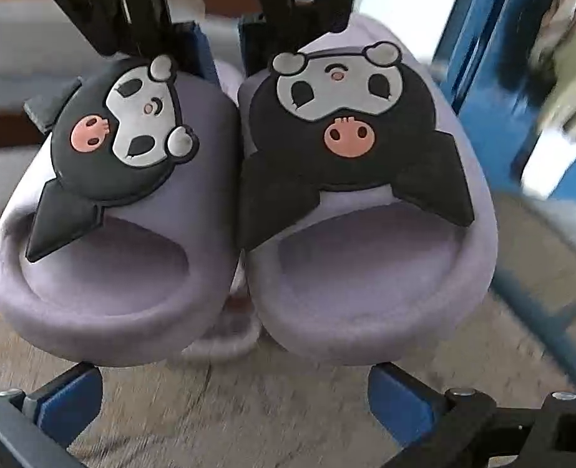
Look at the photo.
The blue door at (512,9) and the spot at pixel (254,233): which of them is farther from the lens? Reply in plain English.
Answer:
Depth comparison of the blue door at (512,9) and the spot at pixel (254,233): the farther is the blue door at (512,9).
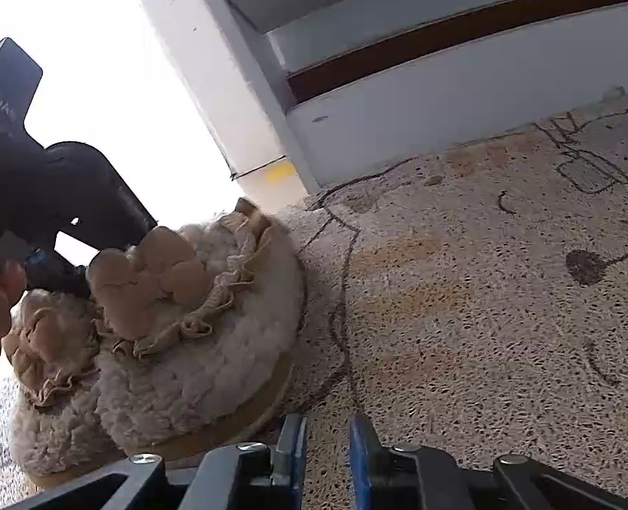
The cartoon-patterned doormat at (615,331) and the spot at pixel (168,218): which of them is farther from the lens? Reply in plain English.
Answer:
Depth comparison of the cartoon-patterned doormat at (615,331) and the spot at pixel (168,218): the farther is the spot at pixel (168,218).
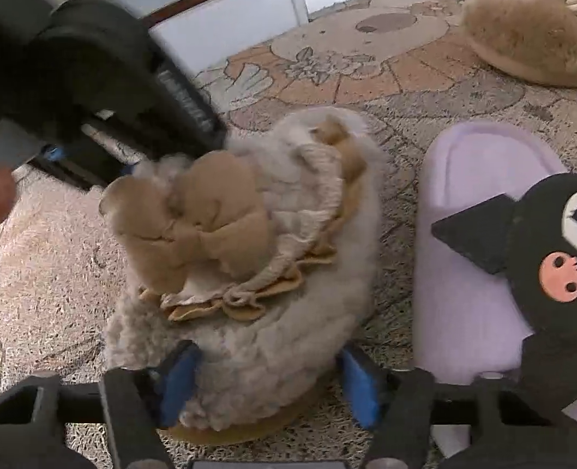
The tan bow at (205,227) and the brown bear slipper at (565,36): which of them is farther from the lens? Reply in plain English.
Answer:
Depth comparison of the tan bow at (205,227) and the brown bear slipper at (565,36): the farther is the brown bear slipper.
